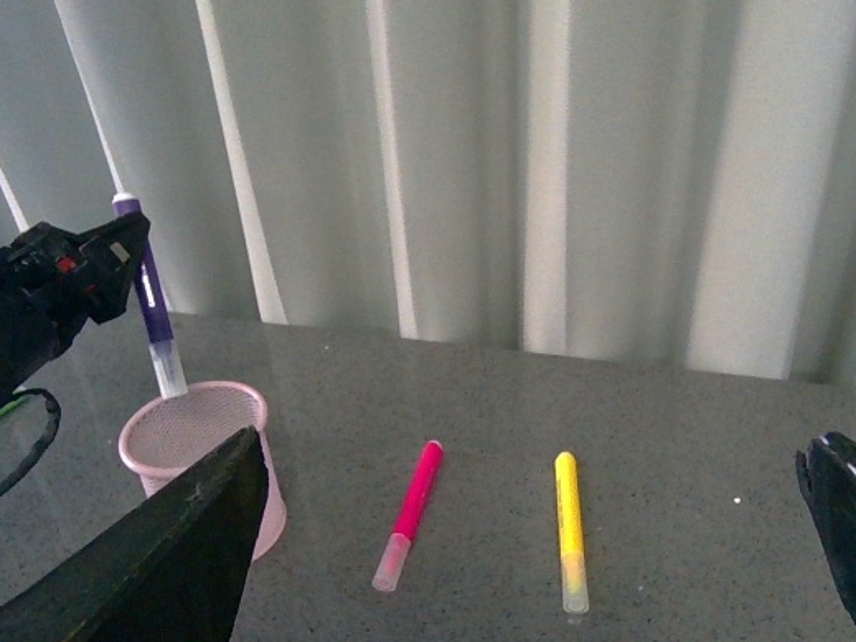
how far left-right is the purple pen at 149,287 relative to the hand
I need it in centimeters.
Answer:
Left: 21.5 cm
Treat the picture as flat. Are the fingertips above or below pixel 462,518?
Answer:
Above
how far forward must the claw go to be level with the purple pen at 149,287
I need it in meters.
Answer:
About 0.292 m
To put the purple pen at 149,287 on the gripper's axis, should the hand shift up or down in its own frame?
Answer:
Down
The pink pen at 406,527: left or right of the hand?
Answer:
Left
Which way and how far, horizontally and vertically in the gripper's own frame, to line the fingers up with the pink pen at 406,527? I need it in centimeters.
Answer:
Left: 5.3 cm and down: 29.7 cm
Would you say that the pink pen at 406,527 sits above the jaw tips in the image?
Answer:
No
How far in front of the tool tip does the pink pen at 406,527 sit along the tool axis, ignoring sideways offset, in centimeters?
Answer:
About 24.4 cm
